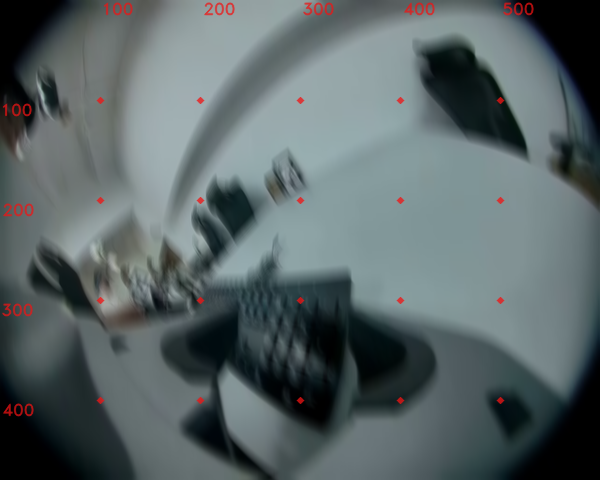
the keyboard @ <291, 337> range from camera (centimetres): 11
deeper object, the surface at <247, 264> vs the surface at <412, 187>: surface at <247, 264>
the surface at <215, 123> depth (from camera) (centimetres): 73
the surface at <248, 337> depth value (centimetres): 14
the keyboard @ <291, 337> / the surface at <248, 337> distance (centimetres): 6
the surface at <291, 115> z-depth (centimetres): 63
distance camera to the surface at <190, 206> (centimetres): 146
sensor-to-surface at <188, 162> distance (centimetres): 94
